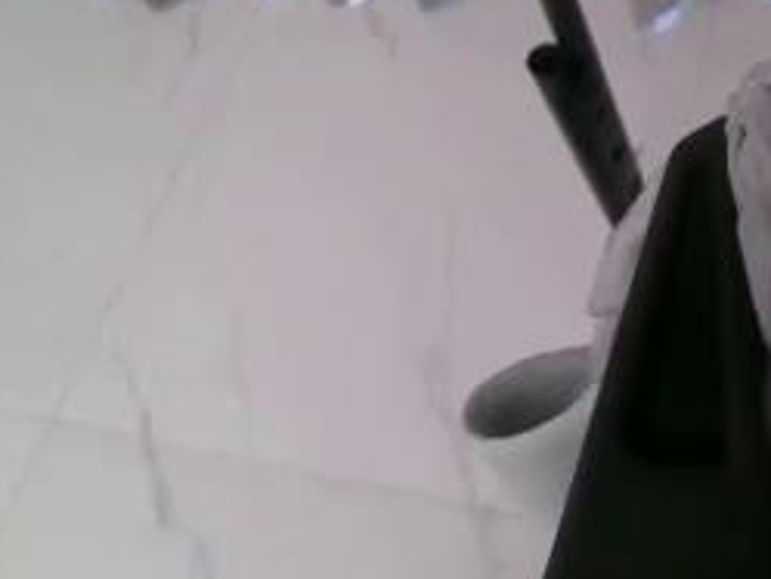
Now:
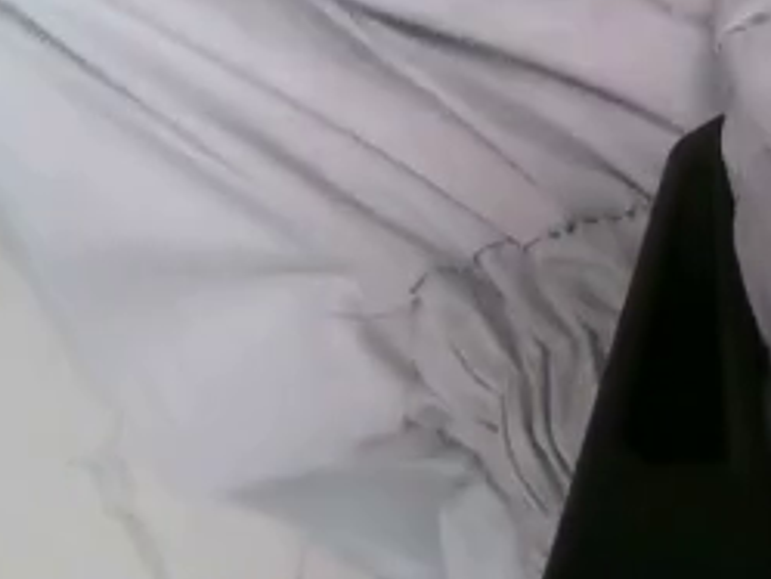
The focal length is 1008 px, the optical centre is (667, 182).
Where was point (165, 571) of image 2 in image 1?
[474, 475]
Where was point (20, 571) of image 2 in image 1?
[353, 443]
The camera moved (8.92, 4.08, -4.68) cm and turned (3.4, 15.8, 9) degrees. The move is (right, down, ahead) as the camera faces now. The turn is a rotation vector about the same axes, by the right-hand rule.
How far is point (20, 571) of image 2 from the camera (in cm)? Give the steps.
Match in image 1: (353, 443)
Lens distortion: too large to triangulate
Estimated depth ~ 120.7 cm
